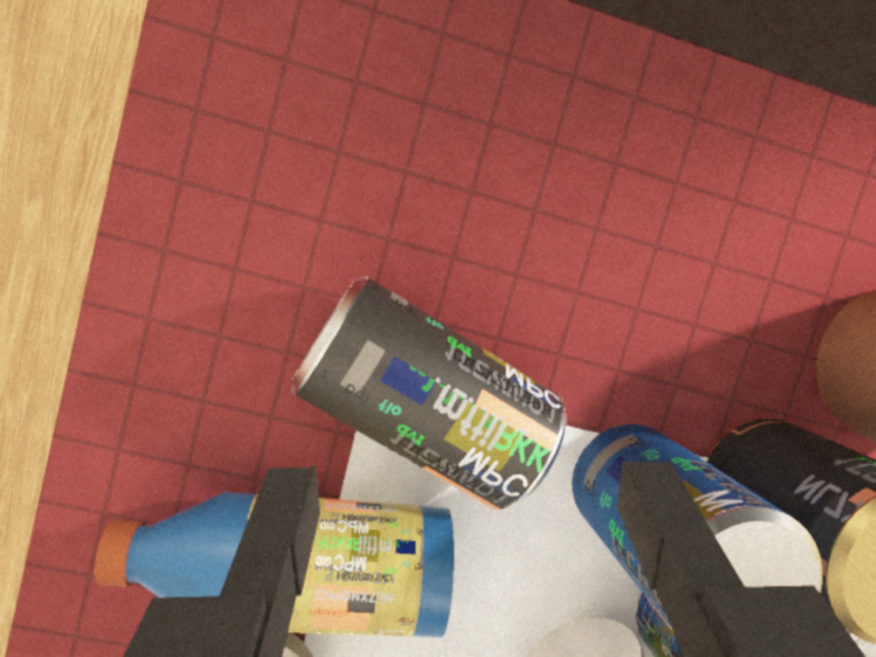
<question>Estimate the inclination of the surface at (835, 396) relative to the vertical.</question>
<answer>7 deg</answer>
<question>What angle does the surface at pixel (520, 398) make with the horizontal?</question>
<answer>46 deg</answer>
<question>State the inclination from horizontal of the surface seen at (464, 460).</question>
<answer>24 deg</answer>
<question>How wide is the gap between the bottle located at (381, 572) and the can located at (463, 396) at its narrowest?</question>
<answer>1.4 cm</answer>
